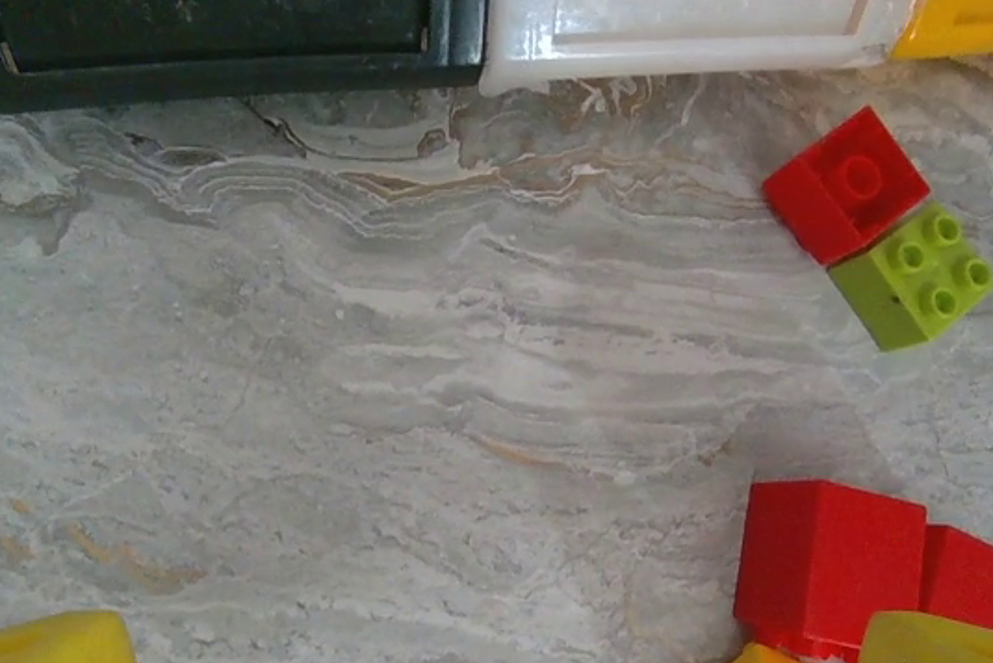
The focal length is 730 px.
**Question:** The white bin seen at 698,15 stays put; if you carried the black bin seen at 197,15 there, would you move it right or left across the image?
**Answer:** right

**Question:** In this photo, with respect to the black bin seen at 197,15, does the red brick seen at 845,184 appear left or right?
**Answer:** right

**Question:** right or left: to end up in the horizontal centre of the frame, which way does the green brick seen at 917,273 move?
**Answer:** left

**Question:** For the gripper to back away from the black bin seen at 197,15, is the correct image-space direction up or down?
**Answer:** down

